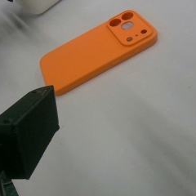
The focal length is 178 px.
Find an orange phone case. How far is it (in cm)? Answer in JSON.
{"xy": [97, 51], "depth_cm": 22.6}
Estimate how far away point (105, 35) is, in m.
0.24
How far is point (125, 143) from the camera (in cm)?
16.6
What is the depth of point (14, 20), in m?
0.35
